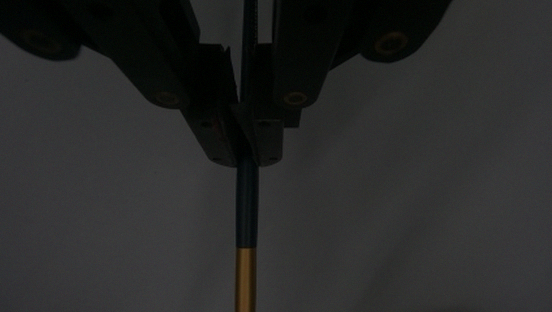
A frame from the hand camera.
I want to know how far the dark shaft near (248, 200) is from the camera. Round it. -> 9 centimeters
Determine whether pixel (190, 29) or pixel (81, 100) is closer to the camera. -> pixel (190, 29)
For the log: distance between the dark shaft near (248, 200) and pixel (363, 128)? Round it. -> 8 centimeters
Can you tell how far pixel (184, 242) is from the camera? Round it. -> 15 centimeters
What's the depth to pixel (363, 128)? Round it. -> 14 centimeters
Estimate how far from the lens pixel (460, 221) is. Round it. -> 14 centimeters
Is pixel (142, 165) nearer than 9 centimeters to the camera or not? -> no
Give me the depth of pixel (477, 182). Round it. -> 14 centimeters
